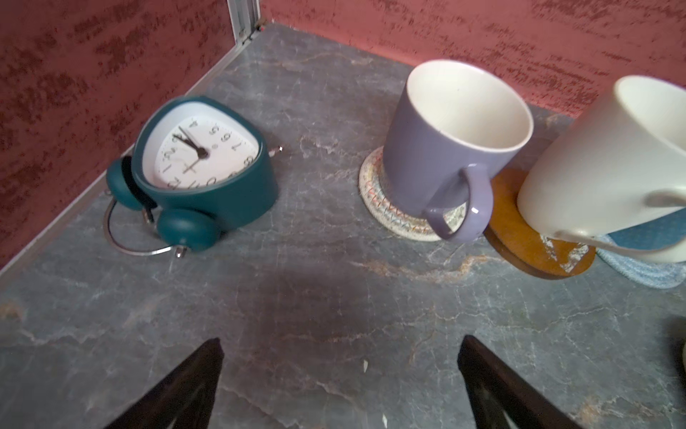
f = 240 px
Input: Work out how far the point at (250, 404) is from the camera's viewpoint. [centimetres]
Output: I'd estimate 14.1 cm.
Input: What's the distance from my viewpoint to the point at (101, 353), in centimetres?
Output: The point at (101, 353) sits about 14.4 cm away.
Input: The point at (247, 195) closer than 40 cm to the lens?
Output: yes
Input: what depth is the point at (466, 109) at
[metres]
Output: It's 0.198 m away.
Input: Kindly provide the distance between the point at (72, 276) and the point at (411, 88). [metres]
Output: Estimated: 0.259 m.
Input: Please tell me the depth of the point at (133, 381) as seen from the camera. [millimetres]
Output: Close to 139 mm.
